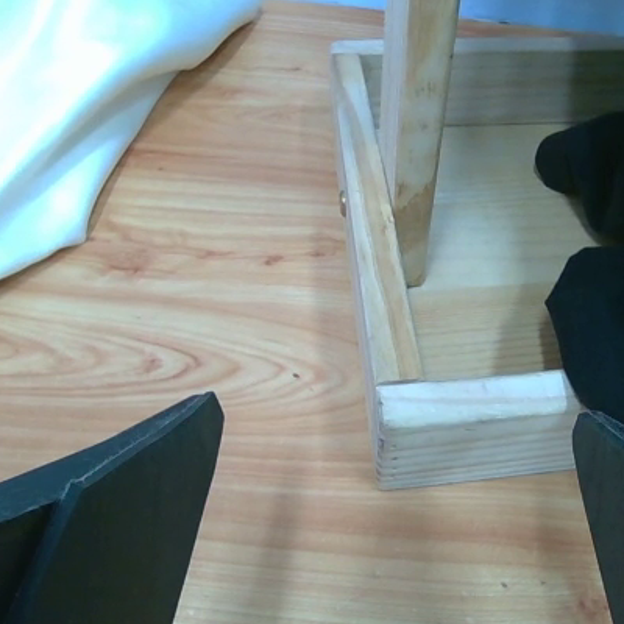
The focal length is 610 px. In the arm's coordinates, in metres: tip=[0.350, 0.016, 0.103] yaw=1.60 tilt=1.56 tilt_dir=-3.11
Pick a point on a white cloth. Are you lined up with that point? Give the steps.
White cloth: pixel (24, 88)
Going straight down, the gripper lands at: (384, 552)
Gap right in the picture ~ -0.198 m
Gap up in the picture ~ 0.216 m
Picture right, in the arm's axes = (cos(yaw), sin(yaw)) = (cos(1.60), sin(1.60)) = (-0.029, 1.000)
Picture up, in the arm's axes = (-sin(yaw), cos(yaw)) = (-1.000, -0.029)
Move = gap right * picture right + gap up * picture up = -0.198 * (-0.029, 1.000) + 0.216 * (-1.000, -0.029) = (-0.210, -0.204) m
Target = tip + move = (0.350, 0.016) + (-0.210, -0.204) = (0.140, -0.188) m
Distance to move = sqrt((-0.210)**2 + (-0.204)**2) = 0.293 m
Lined up (within 0.02 m)? 0.293 >= 0.02, so no
